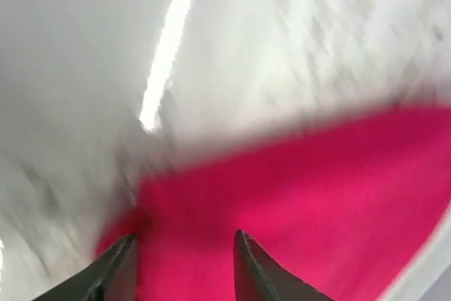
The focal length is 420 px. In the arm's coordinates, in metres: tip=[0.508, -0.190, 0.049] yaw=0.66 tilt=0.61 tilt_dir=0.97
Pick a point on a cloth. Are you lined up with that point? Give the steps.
Cloth: pixel (343, 201)
Going straight down, the gripper lands at: (164, 216)
Offset right in the picture ~ 0.096 m
Offset up in the picture ~ -0.031 m, after correcting for the viewing angle (in raw pixels, the point is above the landing spot)
Picture right, in the arm's axes = (cos(yaw), sin(yaw)) = (cos(0.66), sin(0.66)) = (0.790, 0.613)
Picture up, in the arm's axes = (-sin(yaw), cos(yaw)) = (-0.613, 0.790)
Move = offset right * picture right + offset up * picture up = 0.096 * (0.790, 0.613) + (-0.031) * (-0.613, 0.790) = (0.095, 0.034) m
New position = tip + move = (0.508, -0.190) + (0.095, 0.034) = (0.603, -0.156) m
Length of the move = sqrt(0.095**2 + 0.034**2) = 0.101 m
Lined up (within 0.02 m)? 0.101 >= 0.02, so no
